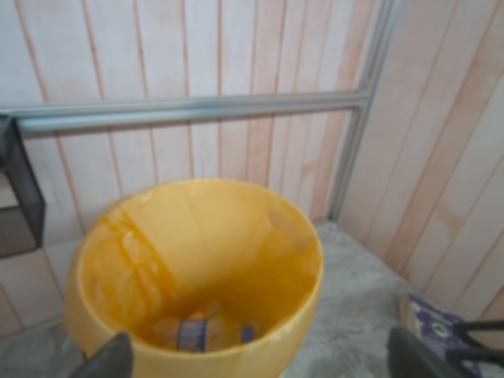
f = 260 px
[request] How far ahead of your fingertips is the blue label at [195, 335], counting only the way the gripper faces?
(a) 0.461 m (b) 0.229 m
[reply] (b) 0.229 m
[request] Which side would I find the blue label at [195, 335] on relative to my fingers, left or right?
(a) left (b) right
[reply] (a) left
